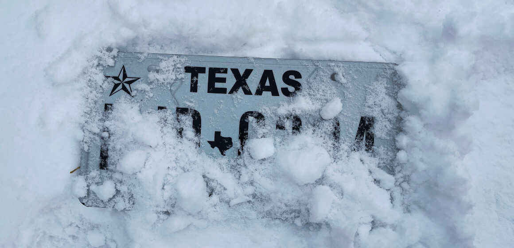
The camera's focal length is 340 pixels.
**Question:** What width must the gripper clear to close on the five-pointed star?
**Answer:** 36 mm

**Question:** Does the icy snow chunk at 304,161 surpass 84 mm in width? Reply YES or NO.
**Answer:** NO

**Question:** From the image, estimate how long the license plate at 255,100 really is.
**Answer:** 304 mm

**Question:** Tell me the distance from the camera to the texas lettering.
**Answer:** 351 mm

